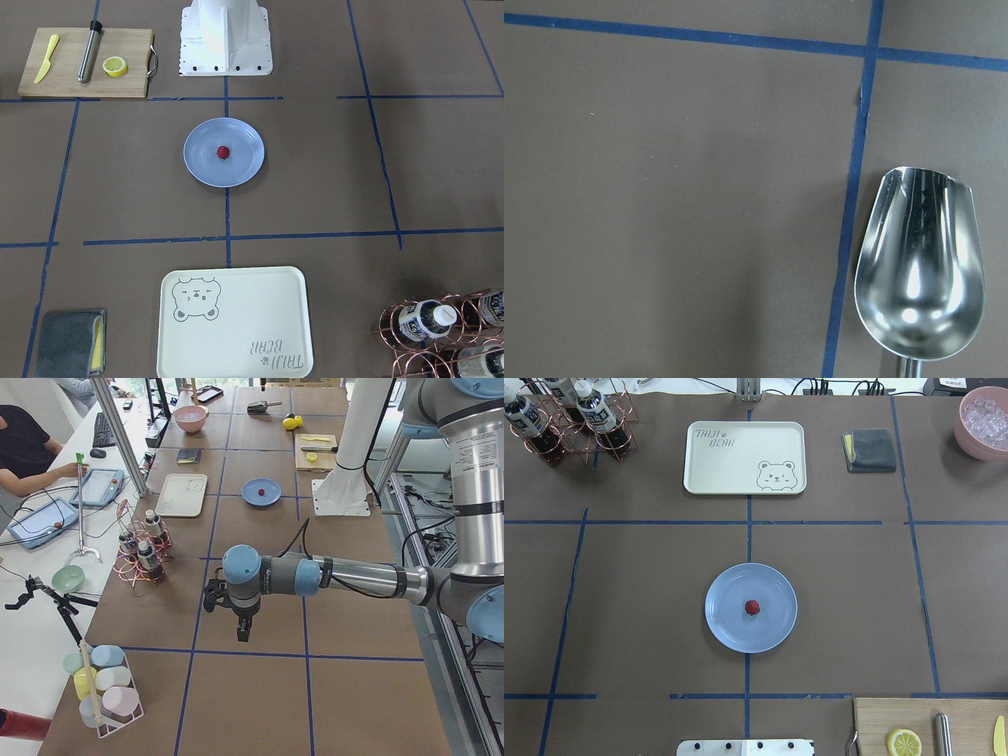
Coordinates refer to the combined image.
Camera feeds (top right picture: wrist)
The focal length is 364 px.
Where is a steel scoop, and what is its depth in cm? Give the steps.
Pixel: (919, 264)
Edge pixels: (856, 272), (983, 272)
Apparent size = 983 - 856 = 127 px
Real size ≈ 9.9 cm
Depth = focal length × real size / apparent size = 364 × 9.9 / 127 = 28.4 cm
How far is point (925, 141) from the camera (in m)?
0.309
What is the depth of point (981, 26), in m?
0.303
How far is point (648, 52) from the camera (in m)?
0.325
